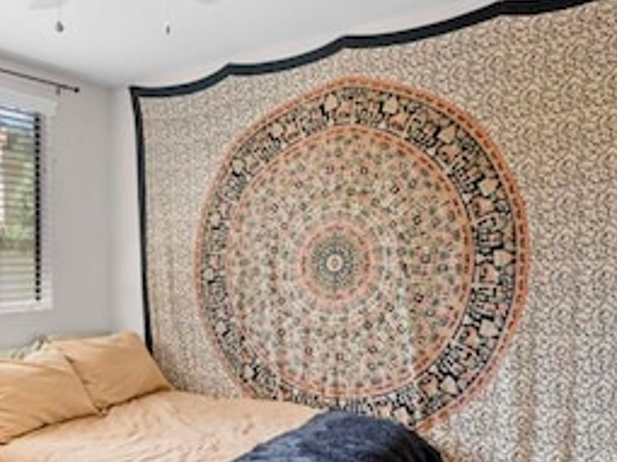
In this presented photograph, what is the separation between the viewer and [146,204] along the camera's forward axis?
374 centimetres

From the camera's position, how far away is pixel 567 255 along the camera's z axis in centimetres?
287

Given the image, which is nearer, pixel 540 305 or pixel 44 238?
pixel 540 305

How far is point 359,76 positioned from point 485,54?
20.6 inches

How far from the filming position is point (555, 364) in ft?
9.40

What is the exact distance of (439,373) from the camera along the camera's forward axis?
303cm

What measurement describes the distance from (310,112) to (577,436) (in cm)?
176

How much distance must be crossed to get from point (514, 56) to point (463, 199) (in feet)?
1.94

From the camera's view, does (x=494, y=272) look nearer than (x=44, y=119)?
Yes

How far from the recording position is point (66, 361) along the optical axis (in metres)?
2.99

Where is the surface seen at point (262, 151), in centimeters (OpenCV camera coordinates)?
(-26, -40, 342)

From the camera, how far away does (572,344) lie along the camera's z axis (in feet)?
9.36

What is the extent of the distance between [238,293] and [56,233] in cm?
110

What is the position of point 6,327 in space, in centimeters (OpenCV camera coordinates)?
(-159, 51, 319)

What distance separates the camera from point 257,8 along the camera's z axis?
9.65 ft

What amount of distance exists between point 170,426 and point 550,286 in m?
1.63

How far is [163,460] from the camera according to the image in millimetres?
2312

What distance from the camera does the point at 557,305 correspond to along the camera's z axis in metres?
2.87

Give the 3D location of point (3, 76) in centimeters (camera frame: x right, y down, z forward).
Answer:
(-159, -82, 322)

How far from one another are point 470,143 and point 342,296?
0.85m

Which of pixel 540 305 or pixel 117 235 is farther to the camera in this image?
pixel 117 235
